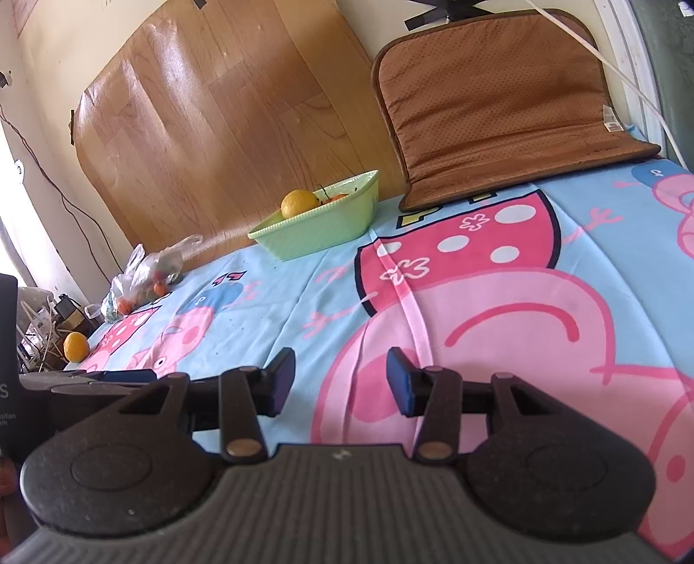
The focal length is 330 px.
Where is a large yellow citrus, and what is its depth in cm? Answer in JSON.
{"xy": [297, 202], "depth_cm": 48.1}
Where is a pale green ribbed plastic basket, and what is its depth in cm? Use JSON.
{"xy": [338, 222], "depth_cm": 37.5}
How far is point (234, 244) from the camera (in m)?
0.654
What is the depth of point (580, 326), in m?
0.136
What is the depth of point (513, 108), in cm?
38.4
